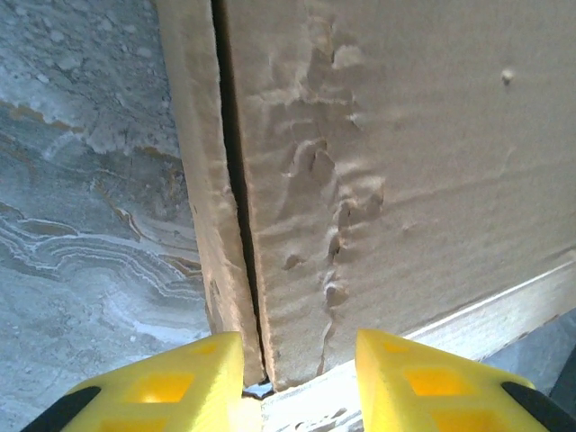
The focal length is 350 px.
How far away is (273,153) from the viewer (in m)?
0.093

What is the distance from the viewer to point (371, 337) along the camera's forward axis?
82 mm

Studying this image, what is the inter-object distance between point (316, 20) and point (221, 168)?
0.044 m

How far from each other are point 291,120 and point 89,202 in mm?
81

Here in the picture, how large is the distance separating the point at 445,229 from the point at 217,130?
3.83 inches

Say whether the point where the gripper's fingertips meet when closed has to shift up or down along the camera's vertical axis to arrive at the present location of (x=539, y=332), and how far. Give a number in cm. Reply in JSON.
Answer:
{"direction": "down", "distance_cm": 6.6}

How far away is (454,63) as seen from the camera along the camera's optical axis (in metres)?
0.113

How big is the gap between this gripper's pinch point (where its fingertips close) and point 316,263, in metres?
0.028

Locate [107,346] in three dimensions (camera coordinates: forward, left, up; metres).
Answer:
(0.145, 0.076, -0.054)

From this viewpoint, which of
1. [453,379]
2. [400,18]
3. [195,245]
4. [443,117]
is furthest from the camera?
[195,245]

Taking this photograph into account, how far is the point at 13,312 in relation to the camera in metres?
0.126

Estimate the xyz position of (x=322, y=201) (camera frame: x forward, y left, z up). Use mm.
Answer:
(105, -9, 5)

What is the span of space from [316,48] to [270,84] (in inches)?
0.61

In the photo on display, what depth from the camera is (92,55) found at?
11.1 cm

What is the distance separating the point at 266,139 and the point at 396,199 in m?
0.053

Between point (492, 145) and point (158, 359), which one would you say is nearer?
point (158, 359)

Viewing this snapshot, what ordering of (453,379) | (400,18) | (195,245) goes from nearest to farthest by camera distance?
(453,379), (400,18), (195,245)

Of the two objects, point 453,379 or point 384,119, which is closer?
point 453,379

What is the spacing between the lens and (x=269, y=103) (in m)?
0.088

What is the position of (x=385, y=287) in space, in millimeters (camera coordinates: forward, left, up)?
(132, -35, -27)

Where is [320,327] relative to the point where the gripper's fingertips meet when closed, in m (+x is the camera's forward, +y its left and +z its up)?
(0.029, -0.009, -0.003)

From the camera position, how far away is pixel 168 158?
0.430ft

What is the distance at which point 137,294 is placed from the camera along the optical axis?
14.3 centimetres

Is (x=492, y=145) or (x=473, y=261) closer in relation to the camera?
(x=492, y=145)

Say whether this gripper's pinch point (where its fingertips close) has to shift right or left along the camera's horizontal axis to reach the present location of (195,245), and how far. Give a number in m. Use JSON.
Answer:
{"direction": "left", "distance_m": 0.041}

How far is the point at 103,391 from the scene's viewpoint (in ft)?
0.204
